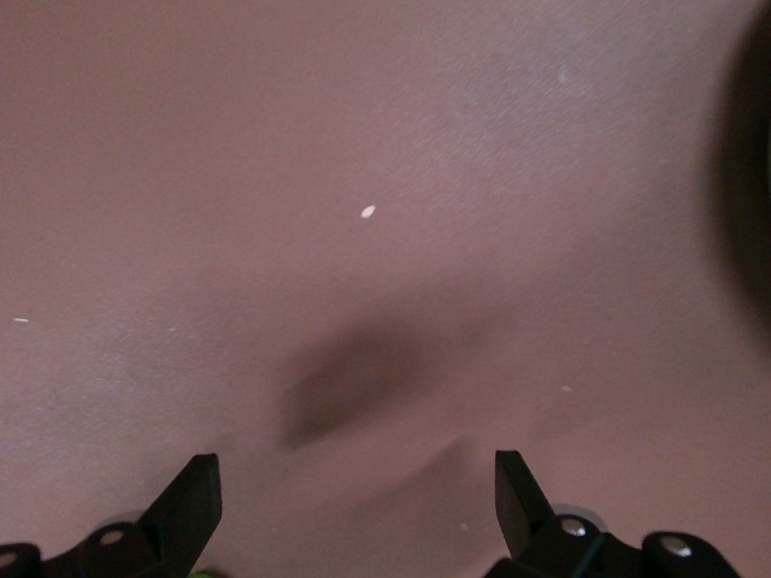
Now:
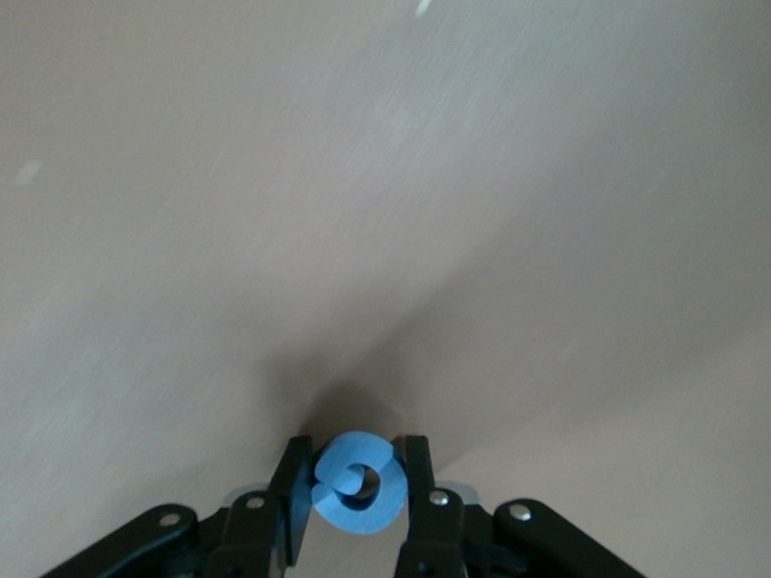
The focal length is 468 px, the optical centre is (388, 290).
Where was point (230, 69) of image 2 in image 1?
[189, 257]
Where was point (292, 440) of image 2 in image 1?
on the gripper
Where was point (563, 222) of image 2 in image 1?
[468, 418]
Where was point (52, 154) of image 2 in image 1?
[37, 309]
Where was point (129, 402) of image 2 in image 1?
[73, 517]
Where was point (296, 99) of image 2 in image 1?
[242, 288]
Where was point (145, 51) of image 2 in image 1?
[121, 235]
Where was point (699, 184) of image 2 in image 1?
[602, 400]
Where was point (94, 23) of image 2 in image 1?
[84, 210]
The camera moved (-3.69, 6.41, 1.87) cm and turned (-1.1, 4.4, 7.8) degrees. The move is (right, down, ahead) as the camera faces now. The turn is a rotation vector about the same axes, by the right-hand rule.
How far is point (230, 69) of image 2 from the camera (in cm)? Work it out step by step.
Match in image 1: (189, 257)
Lens distortion: small
Corrected for the turn = (189, 257) rotated by (1.1, -4.4, -7.8) degrees = (142, 277)
Disparity in y = 277 − 69 = 208 px
Pixels from centre = 277 − 290 = -13 px
Depth = (focal length × move down − pixels from centre × move ahead) / disparity = (468 × 6.41 − (-13) × 1.87) / 208 = (2999.88 − (-24.31)) / 208 = 3024.19 / 208 = 14.5 cm
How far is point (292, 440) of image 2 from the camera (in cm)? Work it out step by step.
Match in image 1: it moves with the camera, so can't triangulate
Depth by eye ≈ 15.4 cm
